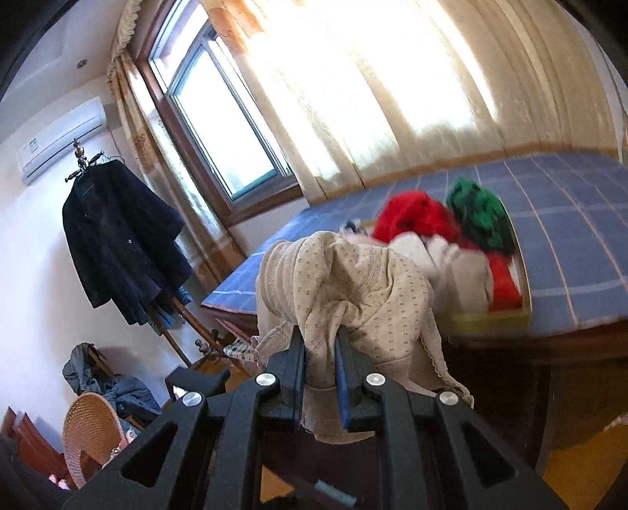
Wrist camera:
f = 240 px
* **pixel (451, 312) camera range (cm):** 18.7
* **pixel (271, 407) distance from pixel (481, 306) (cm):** 19.3
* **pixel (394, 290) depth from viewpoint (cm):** 11.1
